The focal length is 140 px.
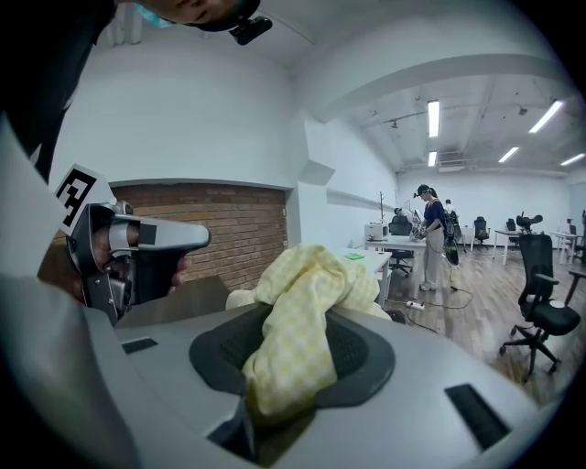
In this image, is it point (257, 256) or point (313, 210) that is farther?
point (313, 210)

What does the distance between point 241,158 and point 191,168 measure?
1.114 ft

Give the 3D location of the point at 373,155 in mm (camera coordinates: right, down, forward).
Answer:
(1811, -1841, 2645)

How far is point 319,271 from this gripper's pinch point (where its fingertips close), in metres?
0.037

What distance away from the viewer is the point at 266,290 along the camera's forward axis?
10.3 centimetres

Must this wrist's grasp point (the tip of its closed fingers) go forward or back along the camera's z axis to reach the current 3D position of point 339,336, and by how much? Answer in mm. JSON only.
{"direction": "back", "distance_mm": 33}

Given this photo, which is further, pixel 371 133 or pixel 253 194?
pixel 371 133

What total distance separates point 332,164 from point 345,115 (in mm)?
1662

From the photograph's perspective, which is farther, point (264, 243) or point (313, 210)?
point (313, 210)

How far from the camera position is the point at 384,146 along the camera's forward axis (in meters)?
2.847

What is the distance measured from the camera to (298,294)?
0.307 feet

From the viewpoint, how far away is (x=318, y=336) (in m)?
0.076

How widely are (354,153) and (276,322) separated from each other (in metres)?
2.611

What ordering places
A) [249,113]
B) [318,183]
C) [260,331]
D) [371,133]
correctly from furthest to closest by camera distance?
1. [371,133]
2. [318,183]
3. [249,113]
4. [260,331]

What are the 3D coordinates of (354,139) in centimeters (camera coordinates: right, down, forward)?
(108.4, -170.8, 205.1)

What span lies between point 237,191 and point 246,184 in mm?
101

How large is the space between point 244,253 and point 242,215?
0.292 meters

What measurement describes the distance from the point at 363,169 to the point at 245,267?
2458 millimetres

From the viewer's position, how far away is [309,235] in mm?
1244

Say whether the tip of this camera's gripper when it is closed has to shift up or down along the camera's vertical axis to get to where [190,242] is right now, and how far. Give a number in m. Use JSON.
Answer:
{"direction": "up", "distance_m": 0.047}

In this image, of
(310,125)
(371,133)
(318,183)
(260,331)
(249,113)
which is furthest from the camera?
(371,133)

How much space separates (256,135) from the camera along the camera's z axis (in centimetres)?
92.7

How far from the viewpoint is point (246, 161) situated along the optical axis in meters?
0.896

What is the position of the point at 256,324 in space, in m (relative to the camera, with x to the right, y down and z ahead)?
(-0.027, 0.064, 0.089)

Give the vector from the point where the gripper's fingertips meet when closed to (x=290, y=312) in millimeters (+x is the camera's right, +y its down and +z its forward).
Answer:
(5, -1, -20)

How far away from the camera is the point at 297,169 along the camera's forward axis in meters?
1.104

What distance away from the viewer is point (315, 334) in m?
0.076
